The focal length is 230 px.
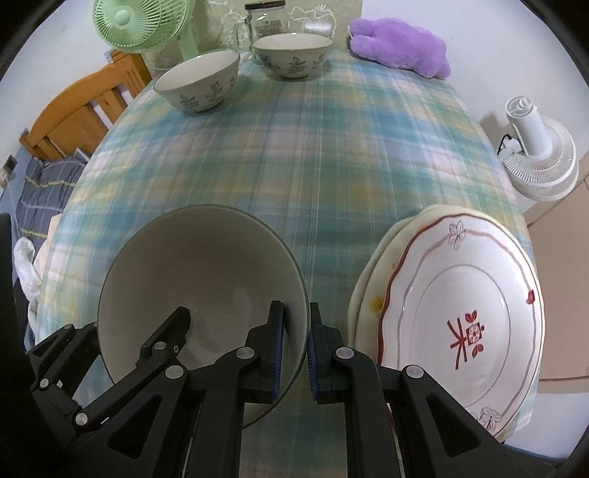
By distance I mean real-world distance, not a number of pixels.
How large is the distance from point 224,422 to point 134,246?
4.75 inches

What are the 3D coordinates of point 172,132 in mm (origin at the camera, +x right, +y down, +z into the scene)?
(-169, -168, 254)

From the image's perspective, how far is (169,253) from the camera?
130 mm

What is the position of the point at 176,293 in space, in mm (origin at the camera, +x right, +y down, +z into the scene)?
(-76, 28, 134)

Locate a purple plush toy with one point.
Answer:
(399,46)

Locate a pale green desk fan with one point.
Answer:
(142, 22)

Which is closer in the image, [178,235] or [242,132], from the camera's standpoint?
[178,235]

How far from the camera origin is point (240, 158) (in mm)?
223

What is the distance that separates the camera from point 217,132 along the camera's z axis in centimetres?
24.3

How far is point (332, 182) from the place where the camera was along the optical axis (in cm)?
20.6

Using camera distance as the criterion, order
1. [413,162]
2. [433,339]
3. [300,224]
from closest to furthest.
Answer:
[433,339]
[300,224]
[413,162]

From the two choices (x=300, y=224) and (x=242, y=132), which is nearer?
(x=300, y=224)

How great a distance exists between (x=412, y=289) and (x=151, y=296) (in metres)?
0.163

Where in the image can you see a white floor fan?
(537, 154)

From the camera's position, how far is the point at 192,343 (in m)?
0.128

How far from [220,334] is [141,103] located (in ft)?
1.568

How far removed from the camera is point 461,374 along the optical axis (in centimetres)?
11.4

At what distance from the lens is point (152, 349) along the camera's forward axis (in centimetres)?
7.8

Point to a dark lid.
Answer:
(265, 5)

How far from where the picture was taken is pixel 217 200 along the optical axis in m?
0.205

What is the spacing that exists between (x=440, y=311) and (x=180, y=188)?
0.262 metres
